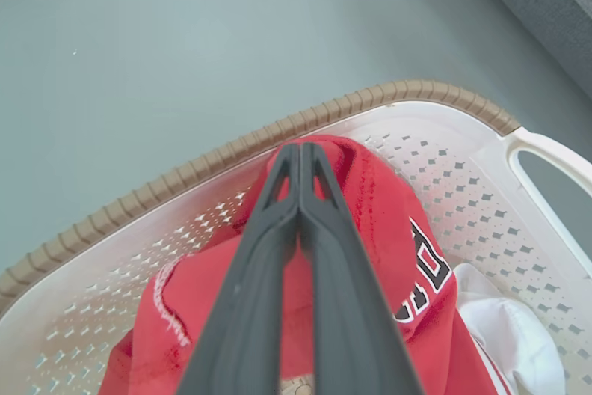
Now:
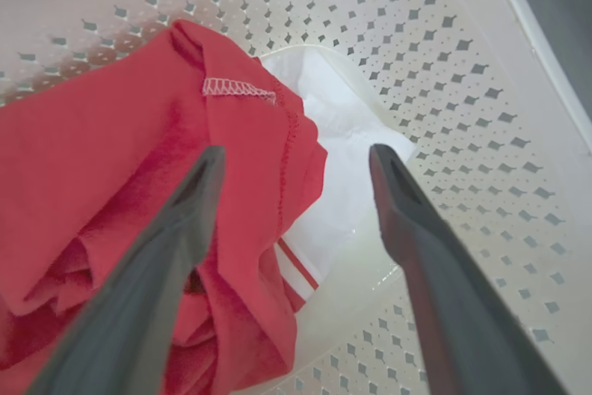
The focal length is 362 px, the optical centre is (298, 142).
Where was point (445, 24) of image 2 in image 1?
[471, 182]
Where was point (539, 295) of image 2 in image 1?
[575, 394]
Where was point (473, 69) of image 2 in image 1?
[496, 213]
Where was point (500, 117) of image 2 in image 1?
[521, 248]
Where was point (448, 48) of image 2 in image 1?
[475, 198]
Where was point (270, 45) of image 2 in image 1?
hidden
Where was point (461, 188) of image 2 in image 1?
hidden
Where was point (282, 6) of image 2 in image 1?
hidden
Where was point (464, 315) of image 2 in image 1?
on the gripper
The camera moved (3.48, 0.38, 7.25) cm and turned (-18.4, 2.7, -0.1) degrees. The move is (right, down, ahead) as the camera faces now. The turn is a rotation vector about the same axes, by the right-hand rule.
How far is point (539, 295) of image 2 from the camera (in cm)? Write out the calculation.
Same point in image 1: (575, 394)
Lens distortion: too large to triangulate
Depth ≈ 15.0 cm
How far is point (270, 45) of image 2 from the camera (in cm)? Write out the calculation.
Same point in image 1: hidden, so can't triangulate
Depth ≈ 22.3 cm
